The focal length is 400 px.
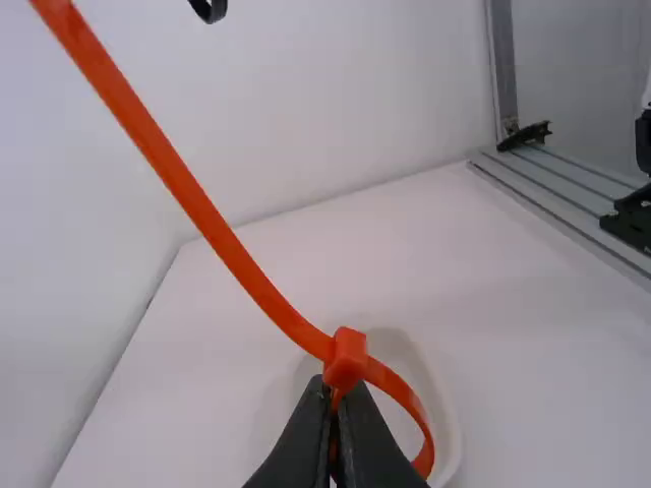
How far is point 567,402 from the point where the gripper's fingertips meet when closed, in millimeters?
326

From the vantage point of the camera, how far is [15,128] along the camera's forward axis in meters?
0.550

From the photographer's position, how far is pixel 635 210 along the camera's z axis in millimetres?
470

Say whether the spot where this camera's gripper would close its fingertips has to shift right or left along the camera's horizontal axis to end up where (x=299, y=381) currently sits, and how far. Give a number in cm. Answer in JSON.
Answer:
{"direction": "left", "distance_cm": 3.6}

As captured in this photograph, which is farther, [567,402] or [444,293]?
[444,293]

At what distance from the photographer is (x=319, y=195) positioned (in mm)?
898

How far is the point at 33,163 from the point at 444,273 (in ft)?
1.974

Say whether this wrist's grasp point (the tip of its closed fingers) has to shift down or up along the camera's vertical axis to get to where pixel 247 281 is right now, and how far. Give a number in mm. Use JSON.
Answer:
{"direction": "up", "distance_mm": 27}

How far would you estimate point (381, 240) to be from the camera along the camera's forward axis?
67.1cm

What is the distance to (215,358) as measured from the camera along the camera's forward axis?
52.1 centimetres

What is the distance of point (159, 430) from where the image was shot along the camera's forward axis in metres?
0.437

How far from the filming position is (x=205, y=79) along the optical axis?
76.6cm

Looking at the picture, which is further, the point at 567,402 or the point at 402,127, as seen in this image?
the point at 402,127

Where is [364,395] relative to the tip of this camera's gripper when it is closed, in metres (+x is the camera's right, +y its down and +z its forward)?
(0.006, -0.005, -0.017)

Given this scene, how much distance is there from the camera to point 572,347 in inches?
14.99

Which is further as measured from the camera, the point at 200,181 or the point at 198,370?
the point at 200,181

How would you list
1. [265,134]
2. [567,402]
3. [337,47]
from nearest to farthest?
[567,402] → [337,47] → [265,134]

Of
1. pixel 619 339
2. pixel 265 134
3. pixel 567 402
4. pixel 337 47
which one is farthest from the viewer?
pixel 265 134

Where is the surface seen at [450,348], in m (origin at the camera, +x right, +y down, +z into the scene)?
(0.124, 0.108, 0.424)

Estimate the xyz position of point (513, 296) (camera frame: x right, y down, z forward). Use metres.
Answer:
(0.210, 0.057, 0.465)

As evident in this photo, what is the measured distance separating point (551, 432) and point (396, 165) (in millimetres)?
656

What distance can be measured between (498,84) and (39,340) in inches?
34.33

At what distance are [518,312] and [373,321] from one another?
6.55 inches

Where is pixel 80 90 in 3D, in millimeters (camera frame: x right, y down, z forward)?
(-474, -293, 734)

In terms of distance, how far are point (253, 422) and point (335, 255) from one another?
1.048ft

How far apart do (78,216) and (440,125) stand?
70.3 centimetres

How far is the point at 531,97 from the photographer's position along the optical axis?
0.816m
